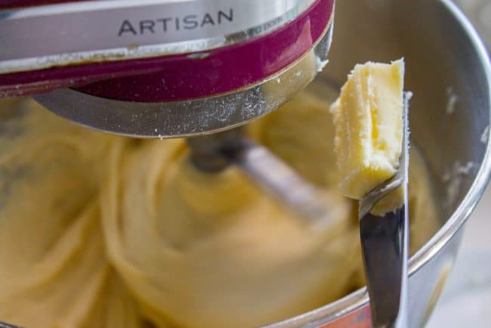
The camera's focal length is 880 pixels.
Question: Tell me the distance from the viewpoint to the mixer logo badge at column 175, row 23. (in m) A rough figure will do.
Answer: Approximately 0.33 m.

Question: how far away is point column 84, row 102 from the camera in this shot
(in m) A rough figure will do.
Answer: 0.36 m or so.

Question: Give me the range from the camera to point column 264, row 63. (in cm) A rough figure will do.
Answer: Roughly 35 cm from the viewpoint.

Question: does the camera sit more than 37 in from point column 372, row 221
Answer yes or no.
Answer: no

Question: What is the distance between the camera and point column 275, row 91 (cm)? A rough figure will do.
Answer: Looks like 37 cm.

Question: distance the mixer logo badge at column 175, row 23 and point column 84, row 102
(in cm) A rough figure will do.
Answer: My estimate is 6 cm.

